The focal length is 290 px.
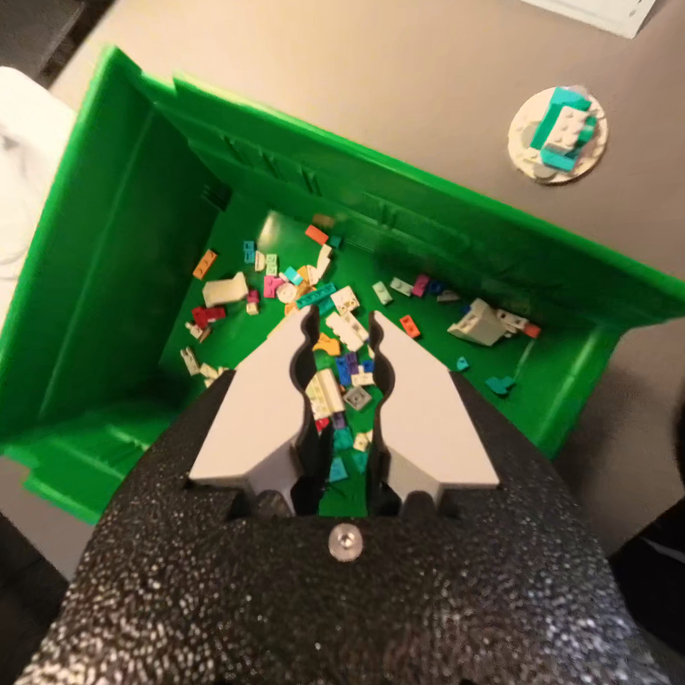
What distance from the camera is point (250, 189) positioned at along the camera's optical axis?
0.678ft

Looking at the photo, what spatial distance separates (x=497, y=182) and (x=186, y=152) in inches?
8.46

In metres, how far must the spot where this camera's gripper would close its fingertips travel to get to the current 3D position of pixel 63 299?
0.15

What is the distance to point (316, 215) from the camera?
0.20m

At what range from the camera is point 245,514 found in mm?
64

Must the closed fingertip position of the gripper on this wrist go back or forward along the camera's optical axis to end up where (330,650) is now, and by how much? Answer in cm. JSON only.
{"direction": "back", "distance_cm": 11.3}

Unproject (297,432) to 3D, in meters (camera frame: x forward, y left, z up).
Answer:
(0.073, 0.012, -0.023)

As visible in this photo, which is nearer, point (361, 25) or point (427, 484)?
point (427, 484)

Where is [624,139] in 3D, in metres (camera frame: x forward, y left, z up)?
(0.202, -0.198, 0.142)

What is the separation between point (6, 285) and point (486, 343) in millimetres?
399

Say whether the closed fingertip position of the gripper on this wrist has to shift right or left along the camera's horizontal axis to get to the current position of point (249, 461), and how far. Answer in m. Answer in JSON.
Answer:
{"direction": "left", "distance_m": 0.022}

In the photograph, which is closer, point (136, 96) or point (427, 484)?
point (427, 484)

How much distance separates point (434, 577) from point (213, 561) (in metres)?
0.04

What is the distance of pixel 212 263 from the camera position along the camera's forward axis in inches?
9.08

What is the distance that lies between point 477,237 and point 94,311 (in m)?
0.22

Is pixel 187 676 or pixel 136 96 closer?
pixel 187 676

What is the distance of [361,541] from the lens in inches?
1.99

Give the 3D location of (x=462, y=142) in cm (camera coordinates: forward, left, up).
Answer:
(21.2, -8.8, 14.8)

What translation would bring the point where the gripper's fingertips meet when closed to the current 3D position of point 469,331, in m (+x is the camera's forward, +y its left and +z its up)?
(0.051, -0.090, -0.007)

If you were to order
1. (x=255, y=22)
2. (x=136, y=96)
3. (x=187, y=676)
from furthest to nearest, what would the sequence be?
(x=255, y=22), (x=136, y=96), (x=187, y=676)

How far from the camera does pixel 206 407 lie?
0.08m

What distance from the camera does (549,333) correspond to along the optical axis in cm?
19.9

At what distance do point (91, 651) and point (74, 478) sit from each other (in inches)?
6.37

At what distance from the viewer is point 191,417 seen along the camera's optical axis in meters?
0.08

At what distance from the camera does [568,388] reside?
0.17 metres

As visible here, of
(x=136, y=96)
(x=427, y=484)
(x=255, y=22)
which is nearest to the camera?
(x=427, y=484)

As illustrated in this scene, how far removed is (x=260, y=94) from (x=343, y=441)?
0.28m
